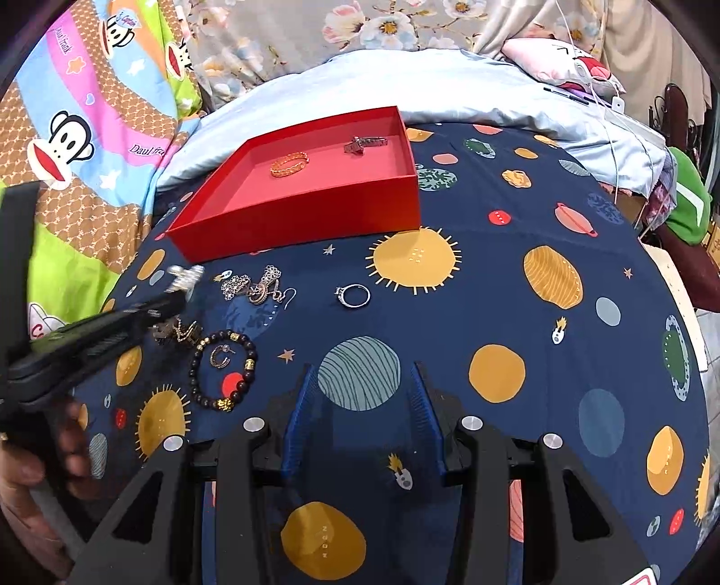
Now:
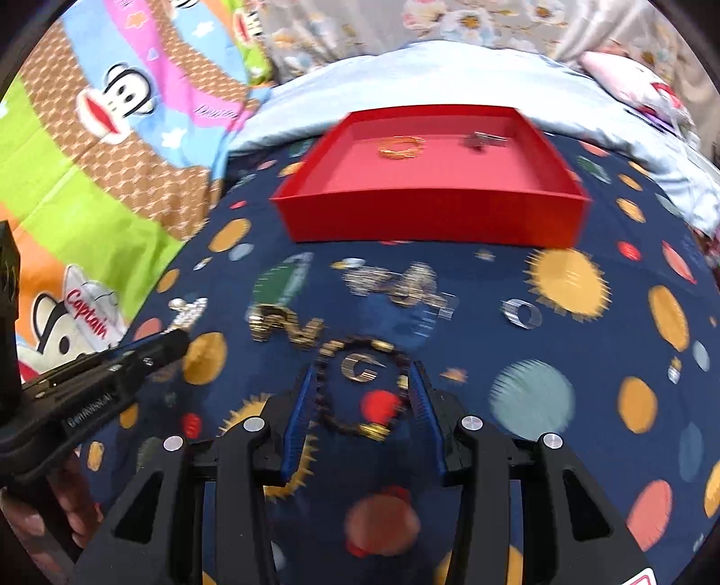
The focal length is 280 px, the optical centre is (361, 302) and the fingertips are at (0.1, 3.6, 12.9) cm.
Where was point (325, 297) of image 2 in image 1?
[205, 305]
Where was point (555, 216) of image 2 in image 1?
[392, 200]
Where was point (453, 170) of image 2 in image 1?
[328, 176]
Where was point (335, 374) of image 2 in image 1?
[204, 364]
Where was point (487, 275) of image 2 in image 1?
[327, 267]
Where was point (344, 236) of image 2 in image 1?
[225, 253]
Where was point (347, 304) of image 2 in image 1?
[221, 308]
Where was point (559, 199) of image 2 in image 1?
[390, 182]
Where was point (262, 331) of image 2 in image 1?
[163, 338]
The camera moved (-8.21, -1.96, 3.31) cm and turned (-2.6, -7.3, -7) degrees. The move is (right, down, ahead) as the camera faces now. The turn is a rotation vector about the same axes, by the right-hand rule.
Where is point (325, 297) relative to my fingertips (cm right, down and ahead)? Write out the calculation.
Match in image 1: (205, 305)
Lens distortion: too large to triangulate
Depth by eye ≈ 20.3 cm
Right of the camera = (x - centre x) · depth / focal length = (325 - 361) · 20.3 / 280 = -2.6 cm
Down from the camera = (y - centre y) · depth / focal length = (297 - 302) · 20.3 / 280 = -0.4 cm
From the fingertips = (right, down, depth) - fingertips = (-2.6, -0.4, 20.3) - (0.1, 3.6, 12.9) = (-2.7, -4.0, 7.4) cm
If I closed now, would that point be between the fingertips? no
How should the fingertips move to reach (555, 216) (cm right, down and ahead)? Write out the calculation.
Match in image 1: (392, 200)
Lens distortion: too large to triangulate
Depth by eye ≈ 15.5 cm
Right of the camera ≈ 13.6 cm
Down from the camera ≈ -6.1 cm
From the fingertips = (right, down, depth) - fingertips = (13.6, -6.1, 15.5) - (0.1, 3.6, 12.9) = (13.5, -9.7, 2.6) cm
If I closed now, would that point be between the fingertips? no
